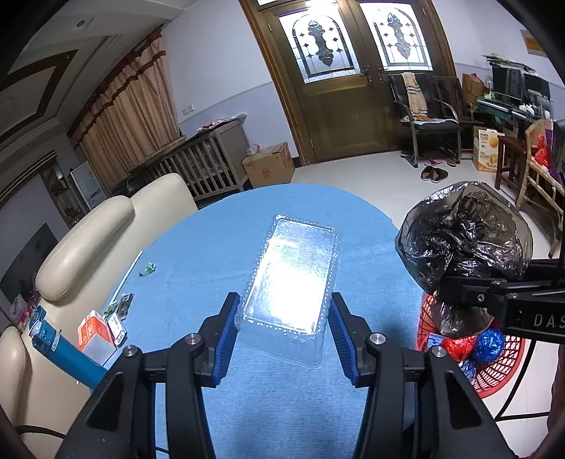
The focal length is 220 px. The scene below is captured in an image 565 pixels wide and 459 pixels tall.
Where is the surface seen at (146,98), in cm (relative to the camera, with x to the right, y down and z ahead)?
(-187.4, -200.6, 207.1)

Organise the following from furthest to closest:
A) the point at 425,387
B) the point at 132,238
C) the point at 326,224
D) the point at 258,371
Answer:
the point at 132,238 > the point at 326,224 > the point at 258,371 > the point at 425,387

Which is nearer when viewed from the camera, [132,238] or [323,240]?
[323,240]

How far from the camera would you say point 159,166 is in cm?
213.6

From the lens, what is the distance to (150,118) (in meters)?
2.28

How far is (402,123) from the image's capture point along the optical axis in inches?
67.33

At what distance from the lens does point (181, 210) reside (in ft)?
3.28

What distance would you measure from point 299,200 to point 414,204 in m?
1.23

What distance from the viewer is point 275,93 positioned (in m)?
2.05

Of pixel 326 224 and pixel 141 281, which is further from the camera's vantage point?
pixel 141 281

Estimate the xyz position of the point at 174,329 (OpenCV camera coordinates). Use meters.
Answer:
(-0.215, 0.175, 0.374)

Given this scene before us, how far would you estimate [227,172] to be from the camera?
6.938 feet

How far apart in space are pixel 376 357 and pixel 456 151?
2562 mm

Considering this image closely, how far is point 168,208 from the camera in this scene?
914mm

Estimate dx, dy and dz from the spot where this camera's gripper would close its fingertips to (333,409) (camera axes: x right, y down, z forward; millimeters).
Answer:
(61, 162, 65)

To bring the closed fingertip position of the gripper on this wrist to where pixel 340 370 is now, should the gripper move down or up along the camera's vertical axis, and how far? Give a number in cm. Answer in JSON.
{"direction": "down", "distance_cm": 12.7}

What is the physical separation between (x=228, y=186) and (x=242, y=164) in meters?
0.29

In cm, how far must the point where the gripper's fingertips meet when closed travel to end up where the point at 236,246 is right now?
41.6

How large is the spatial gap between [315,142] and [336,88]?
74.7cm

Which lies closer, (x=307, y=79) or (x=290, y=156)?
(x=307, y=79)

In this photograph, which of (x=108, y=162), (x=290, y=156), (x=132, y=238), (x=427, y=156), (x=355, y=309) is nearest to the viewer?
(x=355, y=309)

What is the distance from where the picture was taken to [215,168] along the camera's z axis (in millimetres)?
2104

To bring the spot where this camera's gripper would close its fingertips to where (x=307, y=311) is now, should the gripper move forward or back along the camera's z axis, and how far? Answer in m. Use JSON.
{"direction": "back", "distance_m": 0.030}

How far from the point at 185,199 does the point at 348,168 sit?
5.869 ft

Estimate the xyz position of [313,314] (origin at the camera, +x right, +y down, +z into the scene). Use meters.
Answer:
(0.016, 0.035, 0.100)

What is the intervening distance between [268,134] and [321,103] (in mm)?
745

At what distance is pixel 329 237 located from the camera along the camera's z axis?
0.12m
